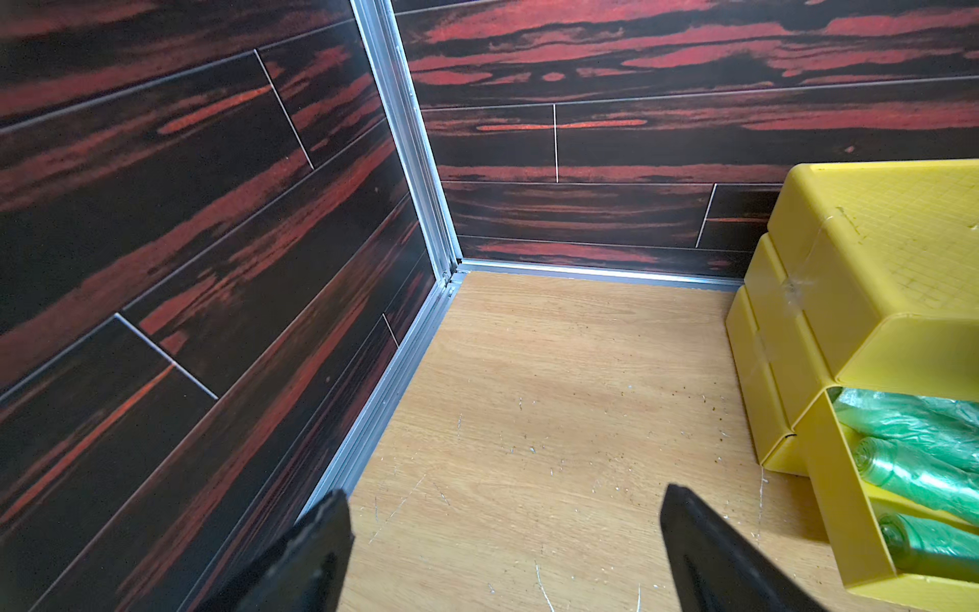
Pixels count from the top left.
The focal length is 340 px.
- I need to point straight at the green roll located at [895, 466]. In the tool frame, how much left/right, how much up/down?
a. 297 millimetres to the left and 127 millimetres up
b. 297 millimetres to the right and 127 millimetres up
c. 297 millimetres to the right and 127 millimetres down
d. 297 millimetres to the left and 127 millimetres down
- c.
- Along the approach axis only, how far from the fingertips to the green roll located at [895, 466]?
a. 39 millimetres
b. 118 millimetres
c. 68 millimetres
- b.
